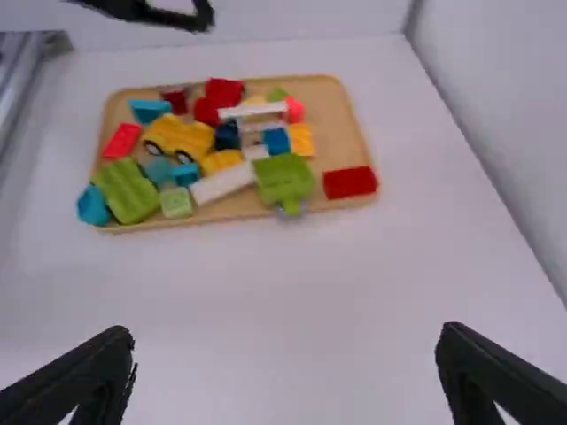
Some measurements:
Question: The point at (361, 128) from the yellow wheeled block near (179, 138), distance?
A) 97.9 cm B) 185.0 cm C) 51.8 cm D) 27.4 cm
Answer: D

Question: I want to know how far the point at (34, 110) is from the camera.
A) 79.4 cm B) 116.6 cm C) 54.1 cm
Answer: C

Question: Depth reading at the yellow wheeled block near (179, 138)?
A) 88.8 cm B) 48.3 cm
Answer: B

Question: How far into the scene is the point at (447, 293), counting from the camera?
A) 20.4 cm B) 39.8 cm
Answer: B

Question: Is it the point at (33, 305) or the point at (361, 128) that's closer to the camera?
A) the point at (361, 128) B) the point at (33, 305)
Answer: B

